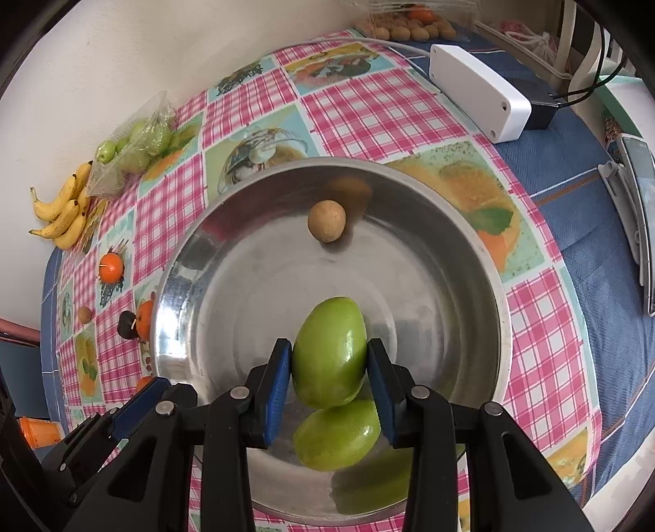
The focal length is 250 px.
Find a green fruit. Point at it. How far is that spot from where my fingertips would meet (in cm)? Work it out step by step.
Where the fingertips would meet: at (328, 350), depth ≈ 12.9 cm
Green fruit: at (328, 359), depth ≈ 10.3 cm
Ahead = object depth - fingertip depth = 10.3 - 12.9 = -2.6 cm
Right of the fingertips ≈ 0.0 cm
Down from the fingertips ≈ -0.4 cm
Straight-line distance = sqrt(ahead^2 + right^2 + down^2) = sqrt((-2.6)^2 + 0.0^2 + (-0.4)^2) = 2.6 cm
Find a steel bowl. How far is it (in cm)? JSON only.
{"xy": [246, 274], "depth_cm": 18.0}
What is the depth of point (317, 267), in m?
0.17
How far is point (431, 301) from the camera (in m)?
0.14
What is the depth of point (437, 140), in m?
0.17
